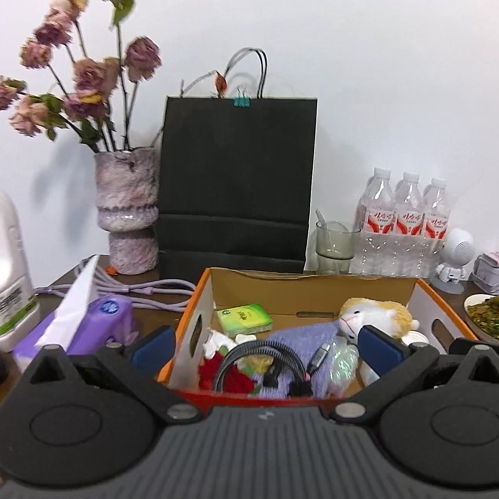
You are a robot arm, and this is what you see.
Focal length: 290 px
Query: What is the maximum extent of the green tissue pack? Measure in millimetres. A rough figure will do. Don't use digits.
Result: sixty-nine millimetres
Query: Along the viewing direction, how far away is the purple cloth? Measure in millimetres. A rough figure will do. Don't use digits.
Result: three hundred ten millimetres
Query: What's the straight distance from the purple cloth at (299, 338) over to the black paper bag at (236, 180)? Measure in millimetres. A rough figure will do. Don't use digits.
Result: two hundred sixty-five millimetres
